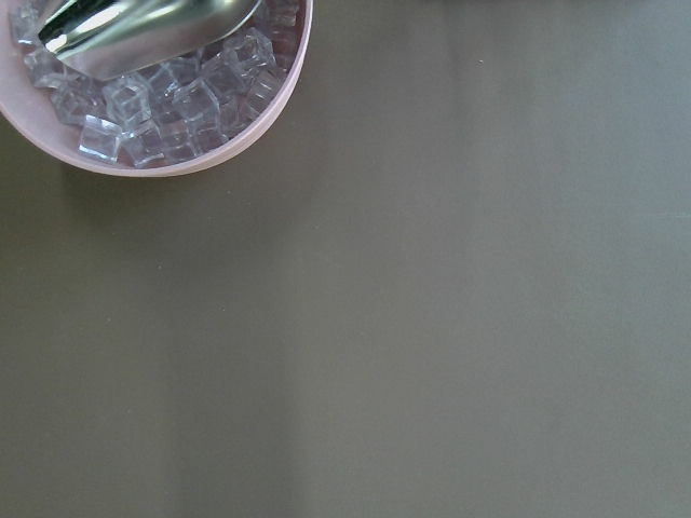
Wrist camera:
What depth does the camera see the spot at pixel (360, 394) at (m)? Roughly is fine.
I'd say 0.36 meters.
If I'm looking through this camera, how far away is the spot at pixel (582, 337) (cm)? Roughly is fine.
I'd estimate 36 centimeters.
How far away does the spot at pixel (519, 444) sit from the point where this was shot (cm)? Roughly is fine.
It's about 36 centimeters away.
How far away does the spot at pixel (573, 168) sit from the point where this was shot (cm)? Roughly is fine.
Roughly 37 centimeters from the viewpoint.
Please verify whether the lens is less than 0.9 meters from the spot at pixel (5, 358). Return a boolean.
True
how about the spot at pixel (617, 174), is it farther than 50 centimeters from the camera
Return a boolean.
False
